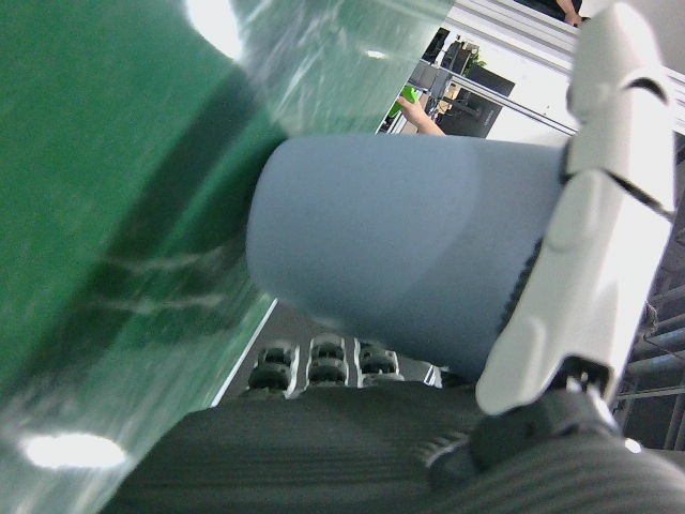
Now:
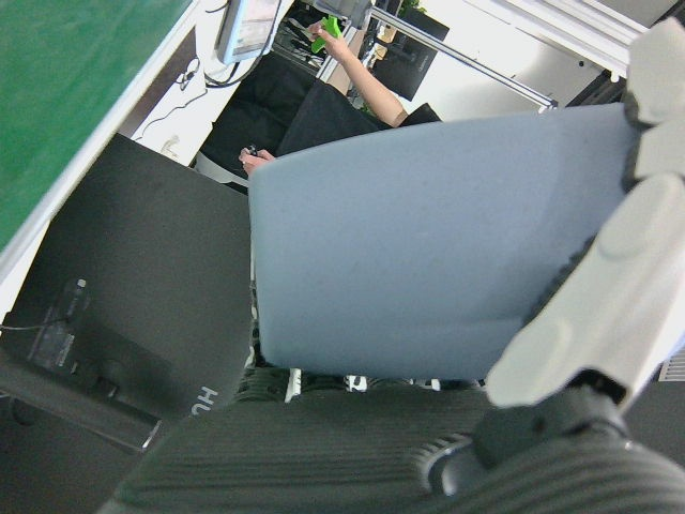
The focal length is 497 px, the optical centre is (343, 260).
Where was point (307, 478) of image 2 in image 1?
on the gripper
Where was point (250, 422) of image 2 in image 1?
on the gripper
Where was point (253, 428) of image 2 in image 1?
on the gripper
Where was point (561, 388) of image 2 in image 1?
on the gripper
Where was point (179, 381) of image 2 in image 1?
hidden
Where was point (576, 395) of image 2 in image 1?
on the gripper
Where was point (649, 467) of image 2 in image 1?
on the gripper
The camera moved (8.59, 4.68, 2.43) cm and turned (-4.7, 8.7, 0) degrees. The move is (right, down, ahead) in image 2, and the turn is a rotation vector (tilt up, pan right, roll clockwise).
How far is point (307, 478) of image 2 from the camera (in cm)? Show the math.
In image 1: it moves with the camera, so can't triangulate
Depth by eye ~ 7.4 cm
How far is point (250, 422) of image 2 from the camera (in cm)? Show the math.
In image 1: it moves with the camera, so can't triangulate
Depth by eye ~ 8.7 cm
